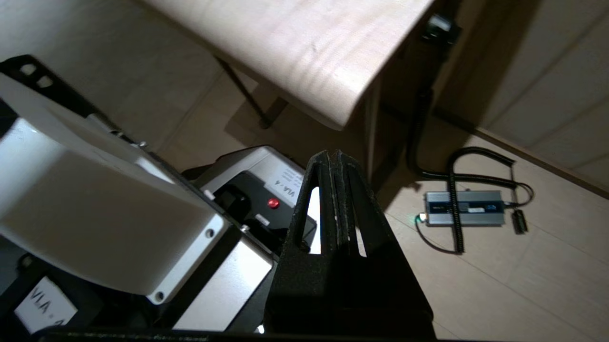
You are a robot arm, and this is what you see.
Relative to the camera, the white label located at (287, 186) sits at a depth of 0.87 m.
Given point (571, 108) and point (190, 120), the farther one from the lens is point (190, 120).
Point (427, 191) lies at roughly 1.00 m from the camera.
In this image, the depth of point (156, 56) is roughly 1.51 m.
Measured from the camera, point (576, 232) is 0.94 m away.
The z-distance from the camera to point (434, 161) is 1.06 m.
